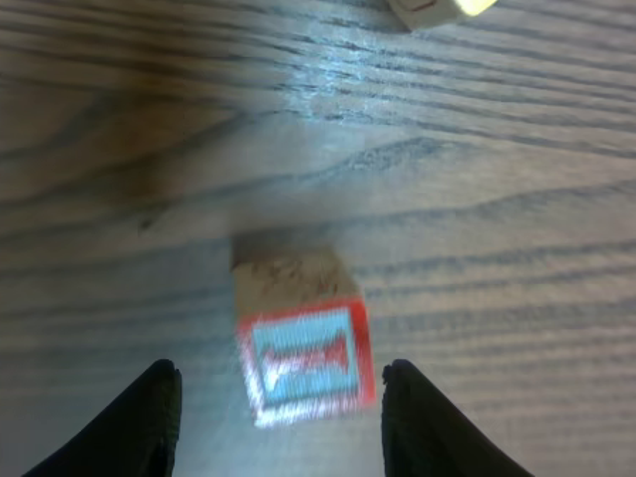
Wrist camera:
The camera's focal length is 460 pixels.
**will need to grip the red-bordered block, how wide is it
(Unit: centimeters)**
3cm

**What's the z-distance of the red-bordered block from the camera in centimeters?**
10cm

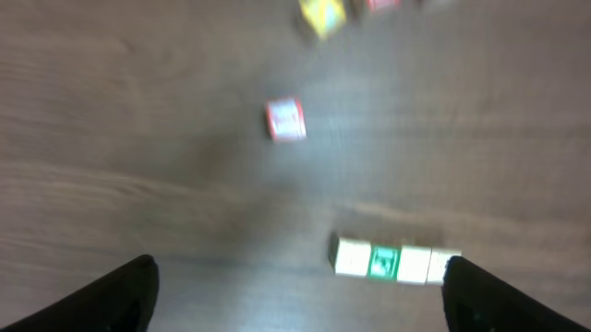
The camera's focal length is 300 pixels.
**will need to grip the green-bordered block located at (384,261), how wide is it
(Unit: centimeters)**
3cm

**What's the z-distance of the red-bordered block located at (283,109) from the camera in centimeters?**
26cm

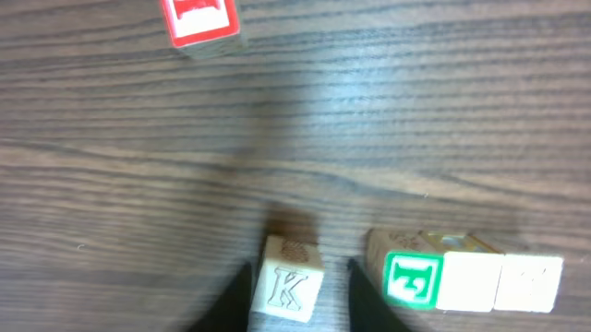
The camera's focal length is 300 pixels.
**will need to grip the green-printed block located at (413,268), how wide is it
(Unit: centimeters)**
3cm

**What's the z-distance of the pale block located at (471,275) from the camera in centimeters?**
15cm

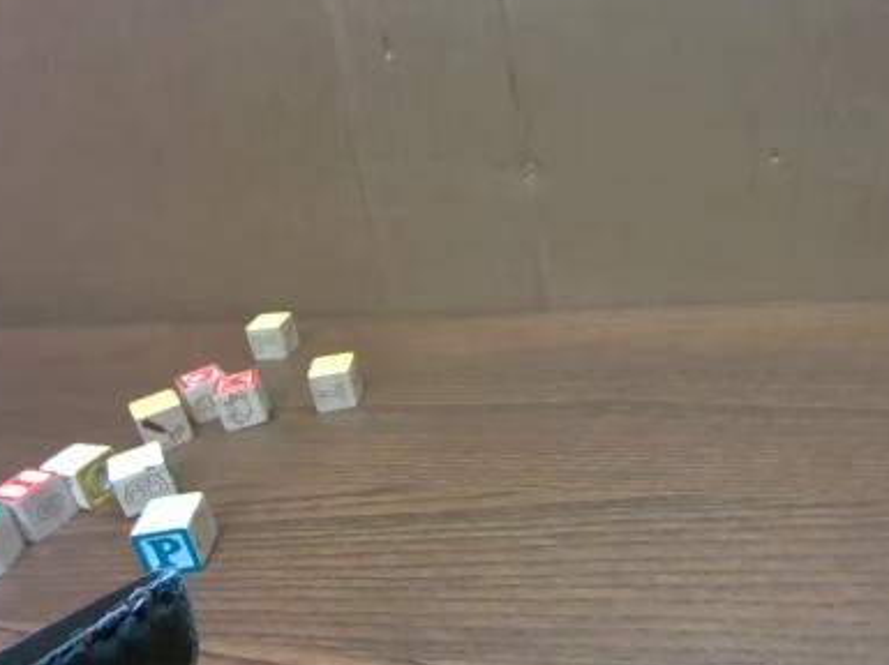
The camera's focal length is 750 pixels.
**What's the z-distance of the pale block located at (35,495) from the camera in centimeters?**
44cm

